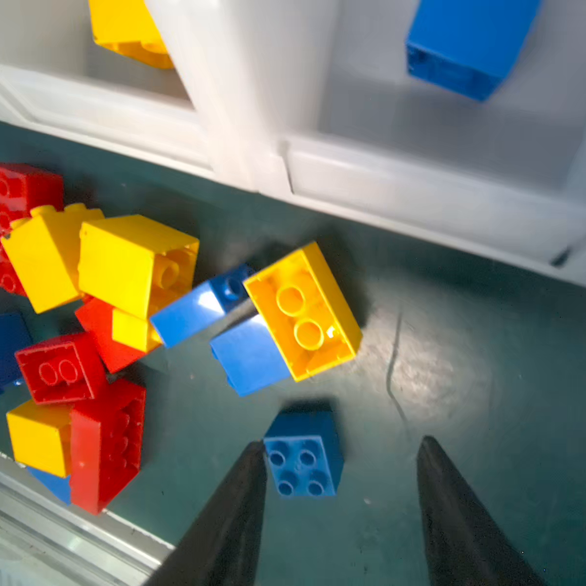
If every pixel's y were replaced by height minus y, which side would the glossy blue brick at column 203, row 306 land on, right or left?
left
If a cloth were dragged sideways across the view toward the right, which would be the final one it met, the glossy blue brick at column 203, row 306 or the blue lego at column 301, row 440?
the blue lego
If this photo were rotated 180 degrees, which would then sit nearer the top edge, the glossy blue brick at column 203, row 306 or the blue lego at column 301, row 440?
the blue lego
If the image is given a quarter turn clockwise, would the yellow brick at column 138, row 257 end up below or above the blue lego at column 301, row 440?
above
Suppose someone at the camera is told the yellow lego at column 295, row 291 is leftward of the yellow brick at column 138, row 257. Were they told the truth?
no
